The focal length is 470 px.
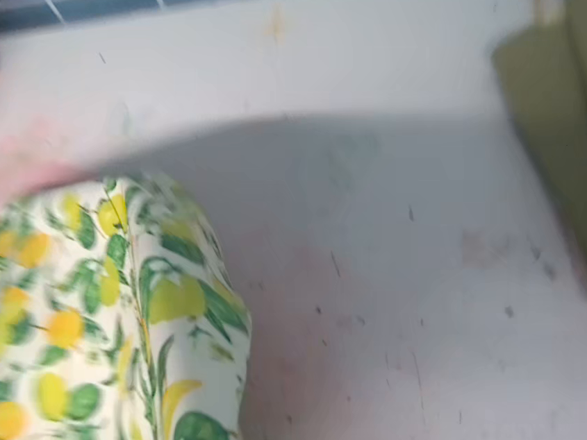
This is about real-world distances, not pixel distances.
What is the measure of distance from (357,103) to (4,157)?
32.2 centimetres

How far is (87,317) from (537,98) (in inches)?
11.94

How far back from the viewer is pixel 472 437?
10.90 inches

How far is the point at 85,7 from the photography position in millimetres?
484

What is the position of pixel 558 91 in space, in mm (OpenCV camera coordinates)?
(158, -73, 327)

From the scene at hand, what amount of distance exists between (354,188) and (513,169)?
9.7 centimetres

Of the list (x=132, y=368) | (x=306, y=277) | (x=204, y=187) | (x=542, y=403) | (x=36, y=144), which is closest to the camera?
(x=132, y=368)

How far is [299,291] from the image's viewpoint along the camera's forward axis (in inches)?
12.62

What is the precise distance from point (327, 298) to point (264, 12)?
0.802 feet

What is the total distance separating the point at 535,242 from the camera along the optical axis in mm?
313

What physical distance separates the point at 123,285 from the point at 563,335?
0.245m

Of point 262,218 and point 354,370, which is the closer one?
point 354,370

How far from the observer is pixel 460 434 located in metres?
0.278

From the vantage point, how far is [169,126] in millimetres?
388

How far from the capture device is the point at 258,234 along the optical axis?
1.115 feet

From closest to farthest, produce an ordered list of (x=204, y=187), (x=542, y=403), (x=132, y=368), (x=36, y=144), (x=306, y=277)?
(x=132, y=368) < (x=542, y=403) < (x=306, y=277) < (x=204, y=187) < (x=36, y=144)

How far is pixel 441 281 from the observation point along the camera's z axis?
0.311 metres

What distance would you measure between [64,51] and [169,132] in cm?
16.4

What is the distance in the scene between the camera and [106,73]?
423 millimetres

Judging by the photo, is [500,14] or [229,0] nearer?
[500,14]

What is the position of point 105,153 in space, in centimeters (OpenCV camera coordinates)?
(-16.5, -5.4, 38.9)

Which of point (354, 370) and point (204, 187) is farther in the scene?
point (204, 187)

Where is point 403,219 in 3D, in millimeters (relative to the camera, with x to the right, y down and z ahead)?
(69, 1, 330)
